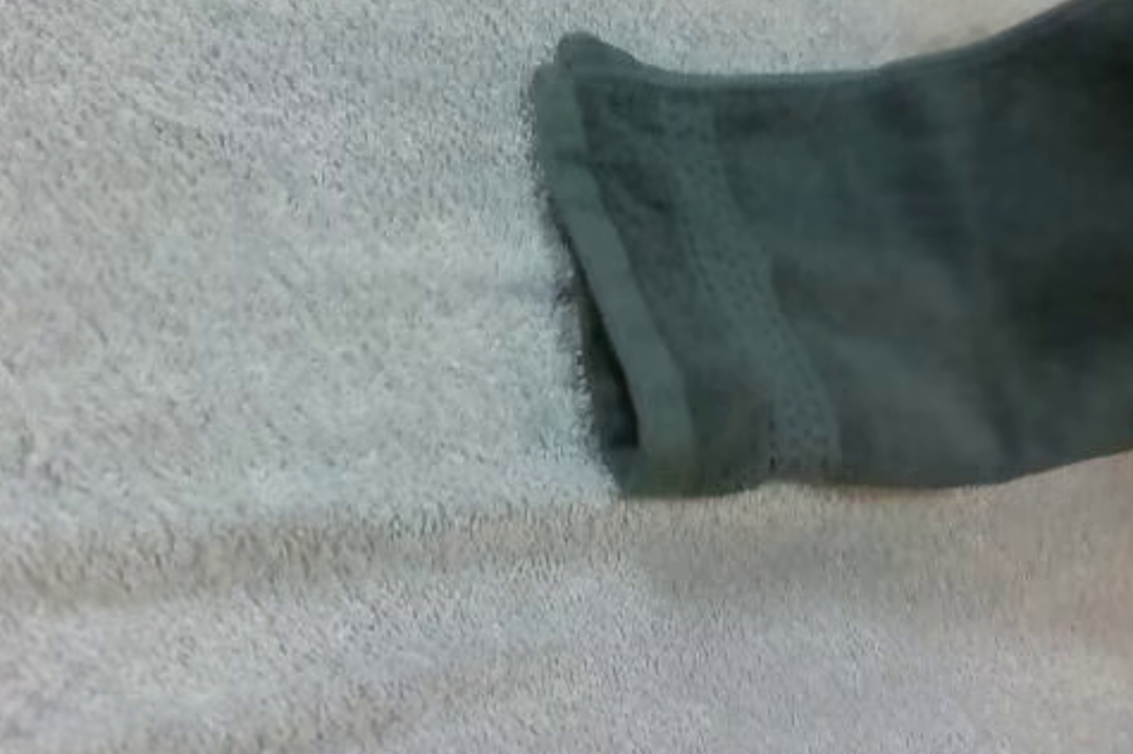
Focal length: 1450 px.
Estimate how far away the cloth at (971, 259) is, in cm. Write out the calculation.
Physical size ≈ 13.2 cm
Edge pixels: (945, 54), (1000, 477)
Size in pixels = sqrt((1000 - 945)^2 + (477 - 54)^2) = 427 px
Depth = focal length * physical size / size in pixels = 1450 * 13.2 / 427 = 44.8 cm
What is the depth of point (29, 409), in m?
0.28
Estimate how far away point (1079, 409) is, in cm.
46.1
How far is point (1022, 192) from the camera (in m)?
0.45
